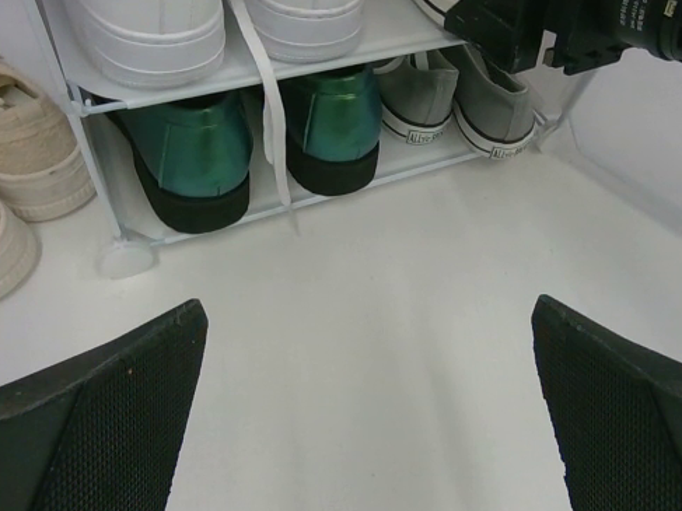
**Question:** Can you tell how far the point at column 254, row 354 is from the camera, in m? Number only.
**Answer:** 0.390

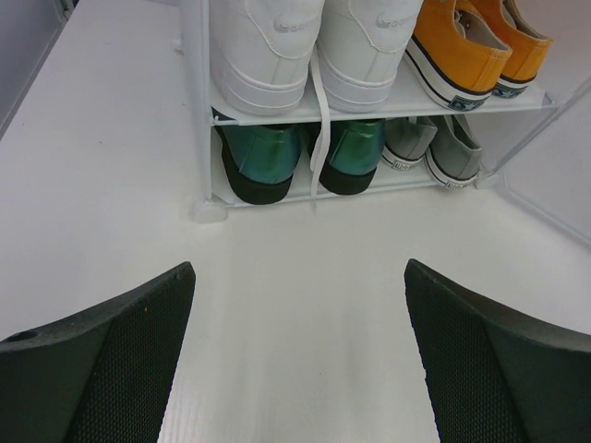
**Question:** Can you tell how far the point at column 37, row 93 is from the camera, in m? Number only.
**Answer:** 0.467

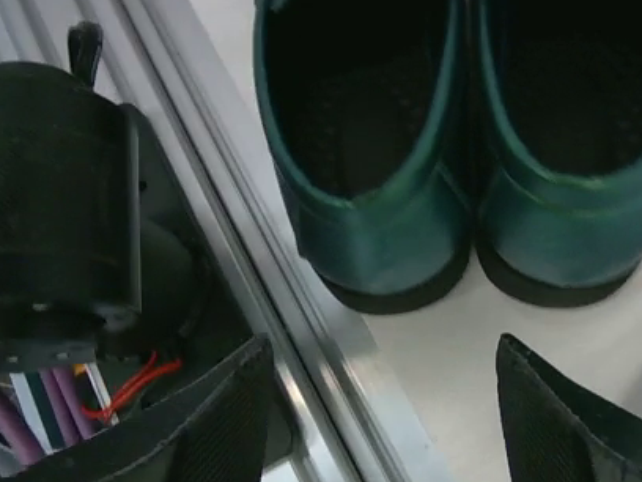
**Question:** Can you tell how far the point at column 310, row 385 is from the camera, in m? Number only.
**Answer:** 0.284

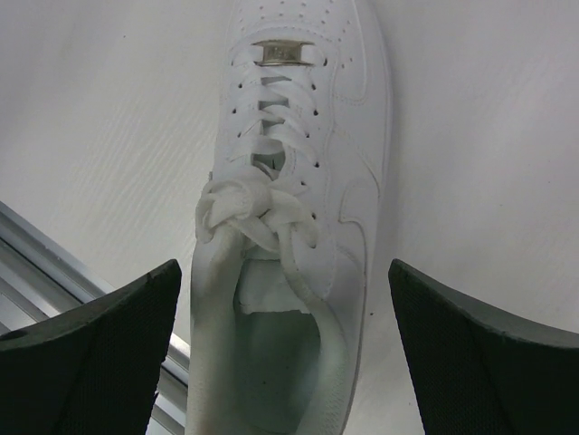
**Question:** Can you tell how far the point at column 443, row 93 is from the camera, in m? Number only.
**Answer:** 0.212

